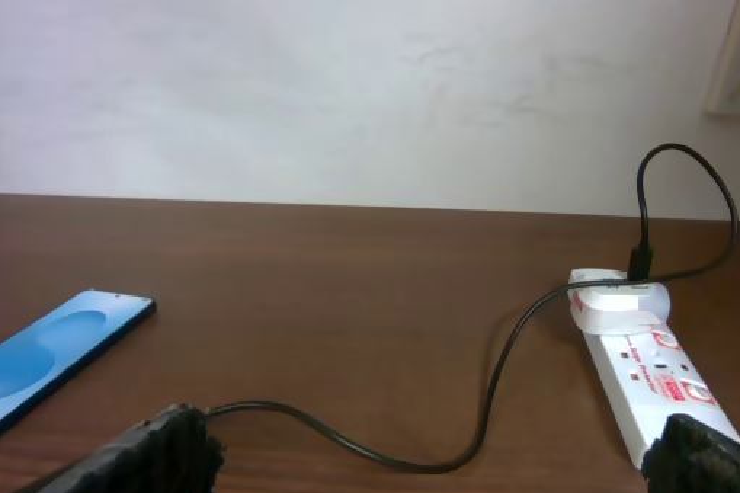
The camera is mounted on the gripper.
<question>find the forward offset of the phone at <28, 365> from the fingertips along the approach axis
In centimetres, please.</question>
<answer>20 centimetres ahead.</answer>
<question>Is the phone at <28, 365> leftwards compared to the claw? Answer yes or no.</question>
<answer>yes</answer>
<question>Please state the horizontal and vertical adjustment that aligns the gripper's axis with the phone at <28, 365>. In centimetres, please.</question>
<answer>Shift 29 centimetres to the left and 13 centimetres down.</answer>
